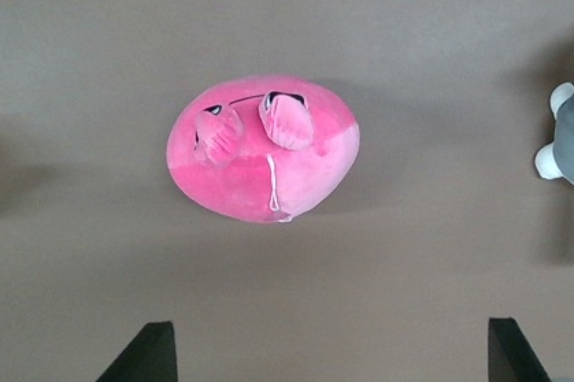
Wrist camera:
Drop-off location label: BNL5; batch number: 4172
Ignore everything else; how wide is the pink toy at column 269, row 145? around 184 mm
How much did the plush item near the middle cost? I can't tell its price from the photo.
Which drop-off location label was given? The drop-off location label is BNL5.
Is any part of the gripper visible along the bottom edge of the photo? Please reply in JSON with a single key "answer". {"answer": "yes"}
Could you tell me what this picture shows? A rounded pink plush toy lies on a plain greyish surface, with part of a grey and white object at the right edge and two dark gripper tips at the bottom.
